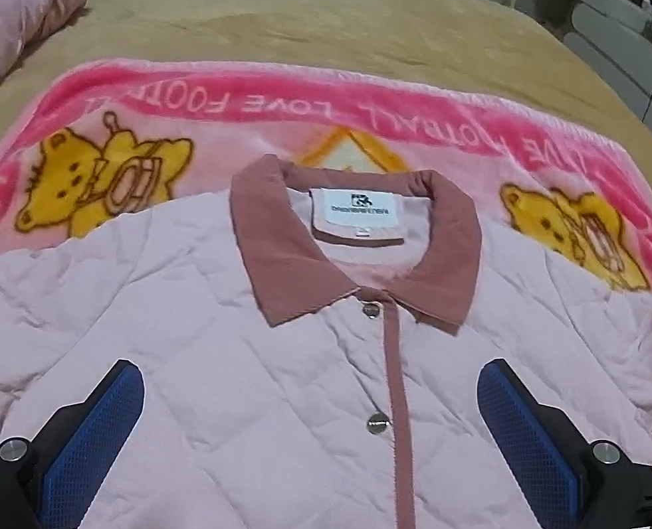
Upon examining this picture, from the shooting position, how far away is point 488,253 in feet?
1.202

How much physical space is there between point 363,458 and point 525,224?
13.47 inches

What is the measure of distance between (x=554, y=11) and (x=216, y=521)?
9.496 ft

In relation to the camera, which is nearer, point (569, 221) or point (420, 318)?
point (420, 318)

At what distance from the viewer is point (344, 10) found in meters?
0.854

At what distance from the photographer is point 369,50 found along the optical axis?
0.695 metres

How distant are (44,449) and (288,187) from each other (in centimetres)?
35.0

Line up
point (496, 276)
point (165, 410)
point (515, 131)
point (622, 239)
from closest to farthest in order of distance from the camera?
point (165, 410)
point (496, 276)
point (622, 239)
point (515, 131)

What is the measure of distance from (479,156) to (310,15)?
1.848 feet

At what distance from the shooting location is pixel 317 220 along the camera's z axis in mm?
366

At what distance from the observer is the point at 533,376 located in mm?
290

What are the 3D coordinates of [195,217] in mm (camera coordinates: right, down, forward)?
(-114, -41, 344)

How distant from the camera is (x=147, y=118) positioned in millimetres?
466

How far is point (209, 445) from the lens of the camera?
23.4 centimetres

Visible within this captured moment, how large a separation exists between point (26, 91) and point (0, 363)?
22.23 inches

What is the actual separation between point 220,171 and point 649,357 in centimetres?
48.9

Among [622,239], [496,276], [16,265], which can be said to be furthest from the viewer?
[622,239]

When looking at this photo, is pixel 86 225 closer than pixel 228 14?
Yes

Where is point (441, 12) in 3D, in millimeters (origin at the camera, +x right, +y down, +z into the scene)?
(341, -720, 982)

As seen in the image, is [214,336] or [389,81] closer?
[214,336]

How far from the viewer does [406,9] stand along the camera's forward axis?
3.063 ft

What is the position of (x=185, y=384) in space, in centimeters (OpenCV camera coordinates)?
(-9.4, 8.2, 25.7)

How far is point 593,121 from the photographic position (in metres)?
0.677
